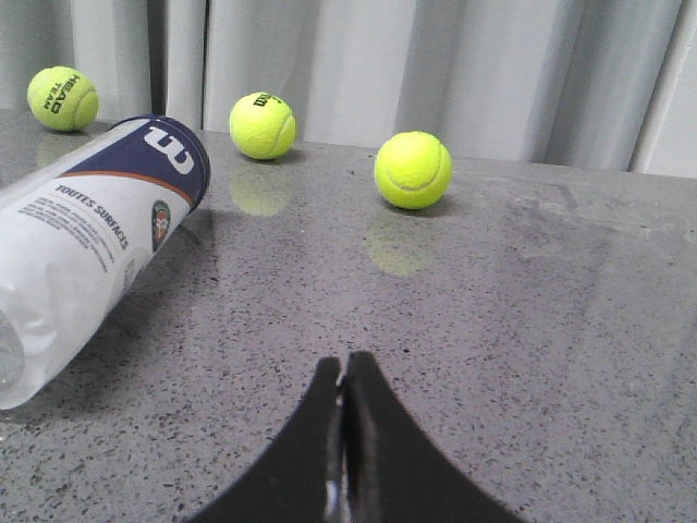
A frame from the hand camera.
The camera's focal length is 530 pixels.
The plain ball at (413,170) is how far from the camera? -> Depth: 43.5 cm.
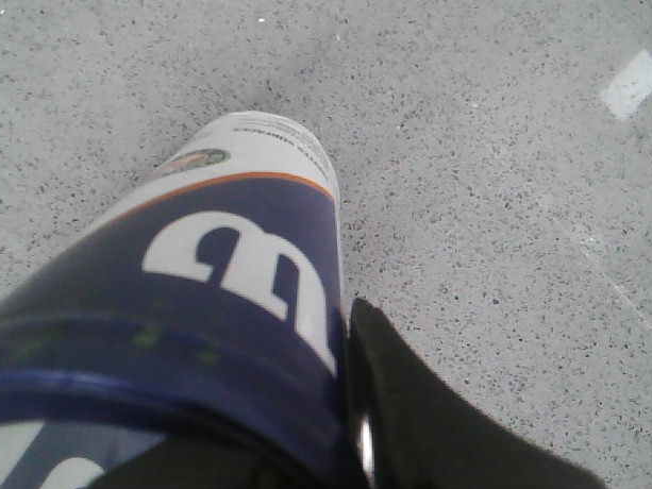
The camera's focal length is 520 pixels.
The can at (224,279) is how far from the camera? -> Depth: 9.5 cm.
